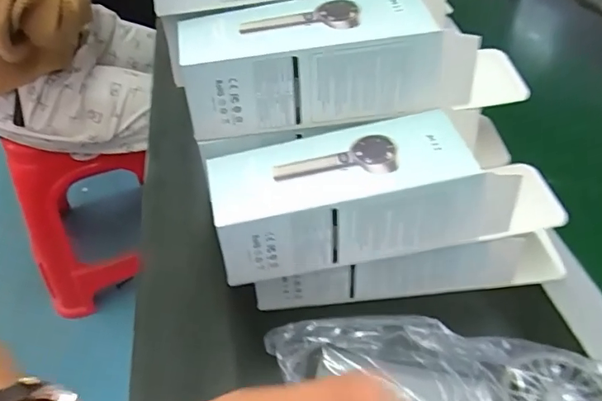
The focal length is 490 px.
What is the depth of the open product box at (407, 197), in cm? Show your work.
Edges: (216, 232), (539, 172)
Actual span ≈ 21.7 cm
Span in pixels = √((539 - 216)² + (232 - 172)²) = 329 px
Distance from the camera = focal length × actual span / span in pixels = 490 × 21.7 / 329 = 32.3 cm
